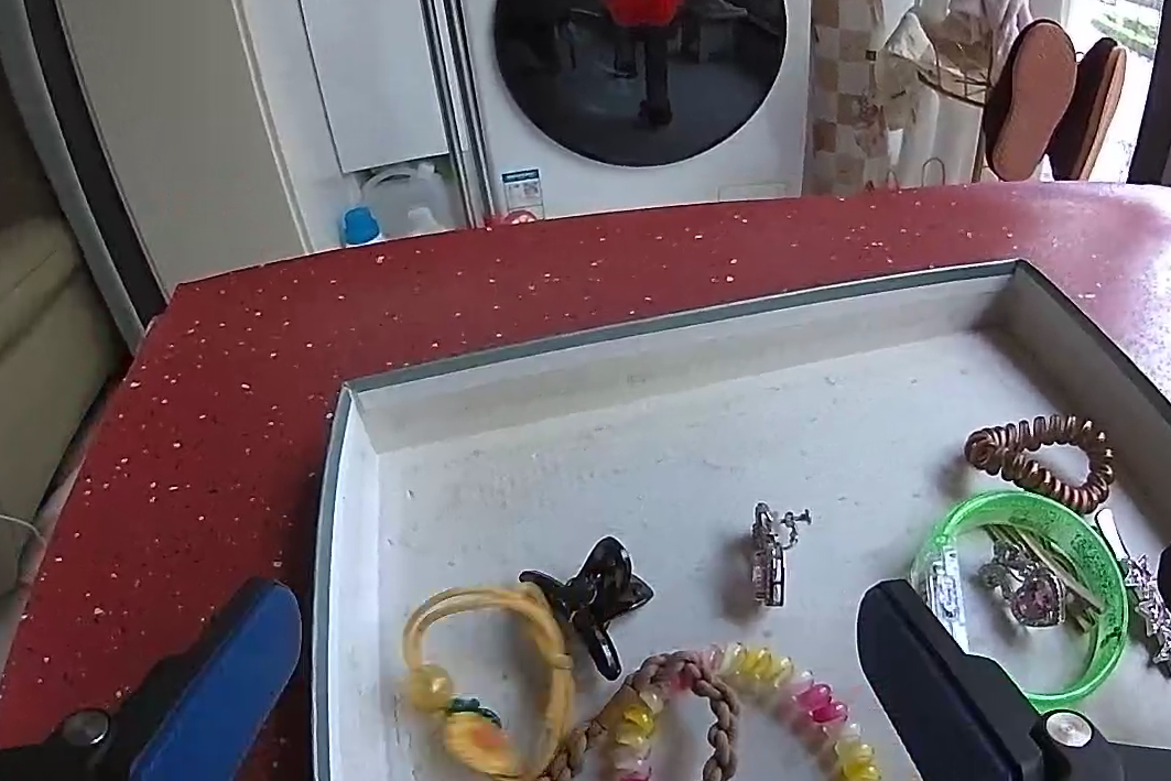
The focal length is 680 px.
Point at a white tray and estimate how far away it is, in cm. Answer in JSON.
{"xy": [836, 403], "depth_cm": 24.7}
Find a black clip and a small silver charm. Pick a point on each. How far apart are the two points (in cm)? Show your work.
Black clip: at (604, 587), depth ~ 18.0 cm
Small silver charm: at (776, 532), depth ~ 19.3 cm
Gap across the image ~ 5.3 cm
Depth gap = 19.3 - 18.0 = 1.3 cm
Distance = sqrt(gap across the image**2 + depth gap**2) = sqrt(5.3**2 + 1.3**2) = 5.5 cm
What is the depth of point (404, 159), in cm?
115.0
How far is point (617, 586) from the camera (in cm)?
17.9
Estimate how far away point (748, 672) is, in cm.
16.5
